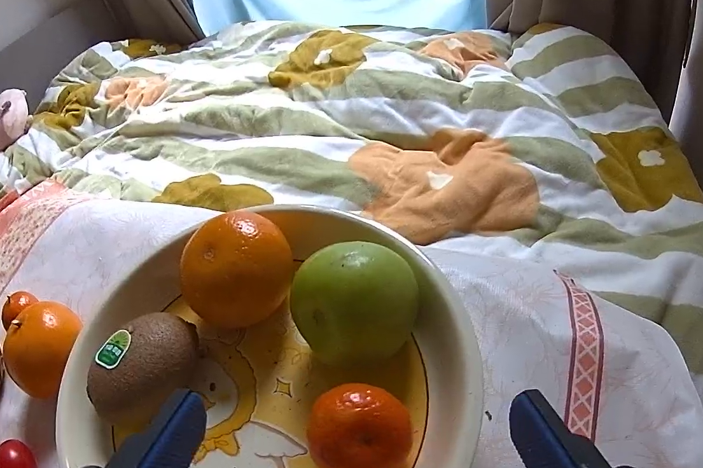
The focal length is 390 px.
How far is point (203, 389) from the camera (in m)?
0.178
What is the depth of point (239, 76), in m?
0.823
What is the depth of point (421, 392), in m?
0.163
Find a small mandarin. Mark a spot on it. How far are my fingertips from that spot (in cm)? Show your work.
Where the fingertips would meet: pixel (358, 394), depth ≈ 12.9 cm
Small mandarin: pixel (359, 432), depth ≈ 12.7 cm
Ahead = object depth - fingertip depth = 12.7 - 12.9 = -0.2 cm
Right of the fingertips ≈ 0.0 cm
Down from the fingertips ≈ 1.4 cm
Total distance = √(ahead² + right² + down²) = √((-0.2)² + 0.0² + 1.4²) = 1.4 cm
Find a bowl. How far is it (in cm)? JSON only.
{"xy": [466, 336], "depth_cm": 14.8}
